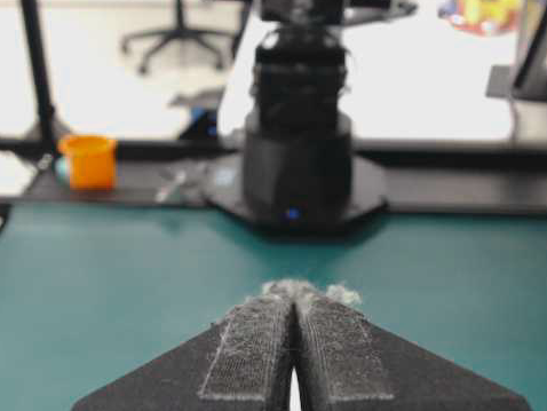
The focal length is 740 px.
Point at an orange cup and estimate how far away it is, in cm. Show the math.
Pixel: (92, 160)
Edges: (84, 190), (86, 134)
Size in pixels = sqrt((86 - 84)**2 + (190 - 134)**2) = 56 px
Actual size ~ 6.5 cm
Depth = focal length * actual size / size in pixels = 740 * 6.5 / 56 = 85.9 cm
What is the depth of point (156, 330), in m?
0.62
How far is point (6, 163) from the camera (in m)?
0.93
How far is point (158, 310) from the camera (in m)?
0.65
